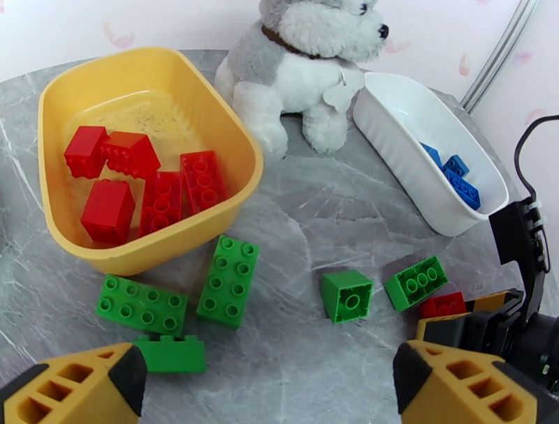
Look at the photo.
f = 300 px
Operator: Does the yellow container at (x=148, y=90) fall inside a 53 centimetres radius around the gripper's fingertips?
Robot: yes
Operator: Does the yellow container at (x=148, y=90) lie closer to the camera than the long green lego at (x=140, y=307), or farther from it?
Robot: farther
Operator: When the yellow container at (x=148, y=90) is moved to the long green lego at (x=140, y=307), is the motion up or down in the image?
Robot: down
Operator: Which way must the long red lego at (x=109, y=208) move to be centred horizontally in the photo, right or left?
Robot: right
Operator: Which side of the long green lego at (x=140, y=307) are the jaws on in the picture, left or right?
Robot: right
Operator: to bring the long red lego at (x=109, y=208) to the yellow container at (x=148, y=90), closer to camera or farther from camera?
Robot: farther
